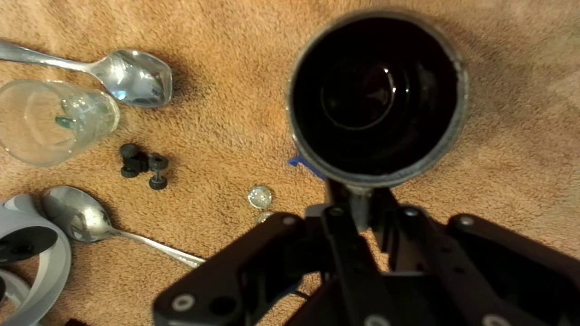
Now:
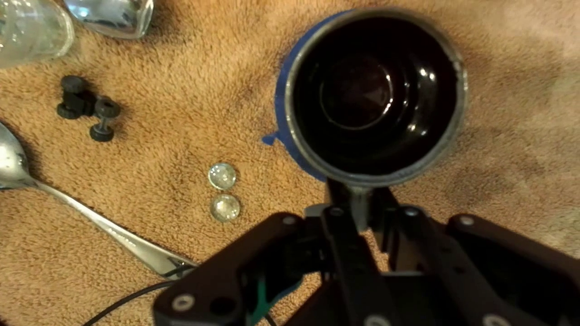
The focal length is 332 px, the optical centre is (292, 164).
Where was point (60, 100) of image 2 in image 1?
[122, 164]
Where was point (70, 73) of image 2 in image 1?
[124, 142]
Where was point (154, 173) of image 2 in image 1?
[205, 204]
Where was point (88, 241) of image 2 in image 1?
[166, 270]
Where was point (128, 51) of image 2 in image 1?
[163, 114]
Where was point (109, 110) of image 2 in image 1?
[160, 164]
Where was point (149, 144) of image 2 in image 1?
[196, 182]
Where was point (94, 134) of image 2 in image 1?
[152, 185]
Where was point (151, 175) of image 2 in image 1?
[203, 207]
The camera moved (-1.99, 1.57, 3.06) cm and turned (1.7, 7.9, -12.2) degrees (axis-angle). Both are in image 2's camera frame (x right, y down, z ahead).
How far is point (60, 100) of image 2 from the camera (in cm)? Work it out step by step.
Same point in image 1: (122, 164)
Lens distortion: small
With the camera's turn undone = (122, 164) rotated by (-1.7, -7.9, 12.2) degrees = (63, 130)
Parallax in y = 130 - 100 = 30 px
Pixels from centre = 130 - 164 = -34 px
Depth = (focal length * move down - pixels from centre * move ahead) / parallax = (332 * 1.57 - (-34) * 3.06) / 30 = (521.24 - (-104.04)) / 30 = 625.28 / 30 = 20.8 cm
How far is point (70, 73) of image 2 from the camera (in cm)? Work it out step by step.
Same point in image 1: (124, 142)
Lens distortion: small
With the camera's turn undone = (124, 142) rotated by (-1.7, -7.9, 12.2) degrees = (71, 107)
Parallax in y = 107 - 73 = 34 px
Pixels from centre = 107 - 164 = -57 px
Depth = (focal length * move down - pixels from centre * move ahead) / parallax = (332 * 1.57 - (-57) * 3.06) / 34 = (521.24 - (-174.42)) / 34 = 695.66 / 34 = 20.5 cm
